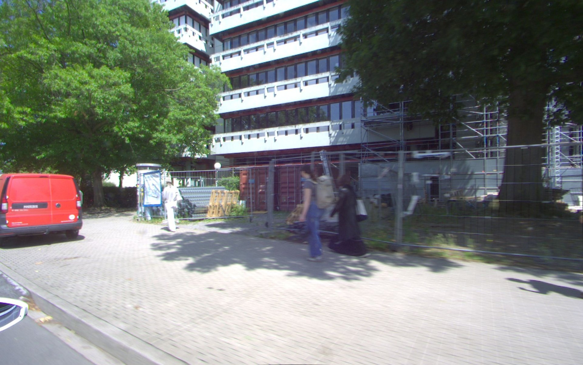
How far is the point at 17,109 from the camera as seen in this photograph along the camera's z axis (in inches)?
617

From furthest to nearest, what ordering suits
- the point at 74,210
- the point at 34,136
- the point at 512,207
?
the point at 34,136 > the point at 512,207 > the point at 74,210

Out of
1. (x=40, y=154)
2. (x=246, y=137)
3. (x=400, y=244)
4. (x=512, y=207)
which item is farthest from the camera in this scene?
(x=246, y=137)

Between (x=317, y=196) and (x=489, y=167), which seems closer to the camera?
(x=317, y=196)

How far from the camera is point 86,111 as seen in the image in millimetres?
15673

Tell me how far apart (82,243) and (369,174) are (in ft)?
65.6

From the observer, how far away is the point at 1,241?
289 inches

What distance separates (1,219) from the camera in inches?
273

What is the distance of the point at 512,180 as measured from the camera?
11.3m

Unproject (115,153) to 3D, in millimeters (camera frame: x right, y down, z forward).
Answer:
(-11813, -2227, 19959)

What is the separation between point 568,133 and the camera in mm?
26433

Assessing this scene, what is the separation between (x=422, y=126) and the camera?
24622 mm

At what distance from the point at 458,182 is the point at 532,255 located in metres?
17.0

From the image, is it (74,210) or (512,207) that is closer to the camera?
(74,210)

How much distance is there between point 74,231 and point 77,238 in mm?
511

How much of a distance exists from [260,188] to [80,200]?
33.7 ft

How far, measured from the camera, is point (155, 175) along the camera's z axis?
12.5 metres

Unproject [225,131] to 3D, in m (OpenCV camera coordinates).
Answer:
(-7.89, -6.48, 35.57)

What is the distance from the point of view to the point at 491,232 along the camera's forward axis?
8489 millimetres

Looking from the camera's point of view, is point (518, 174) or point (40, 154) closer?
point (518, 174)

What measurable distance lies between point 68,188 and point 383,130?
2336cm

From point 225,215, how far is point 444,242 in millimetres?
9476

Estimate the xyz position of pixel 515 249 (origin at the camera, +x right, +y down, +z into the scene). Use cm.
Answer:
(488, 129, 651)
